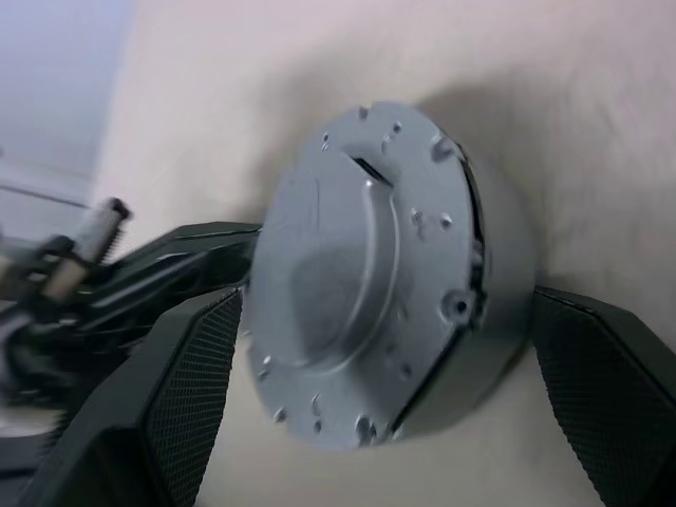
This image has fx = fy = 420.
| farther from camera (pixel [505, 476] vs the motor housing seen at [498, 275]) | pixel [505, 476] |
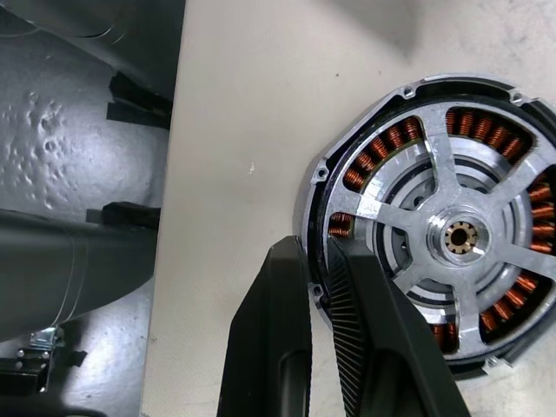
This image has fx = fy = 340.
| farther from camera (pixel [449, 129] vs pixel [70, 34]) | pixel [70, 34] |
